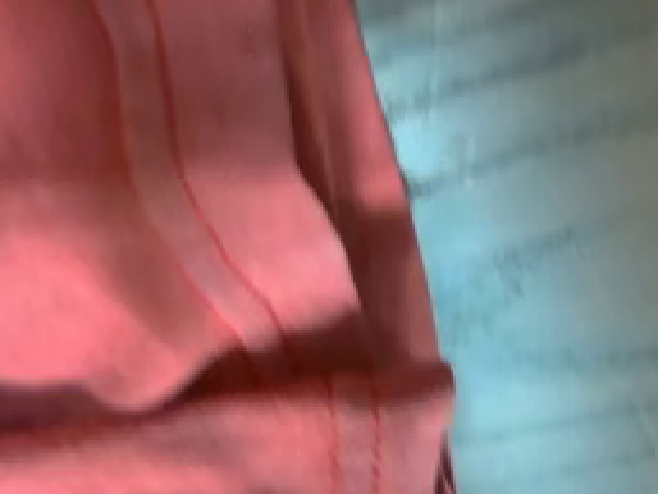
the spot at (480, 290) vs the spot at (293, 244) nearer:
spot at (293, 244)
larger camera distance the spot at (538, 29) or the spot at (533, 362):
spot at (533, 362)
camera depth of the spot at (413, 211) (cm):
12.9
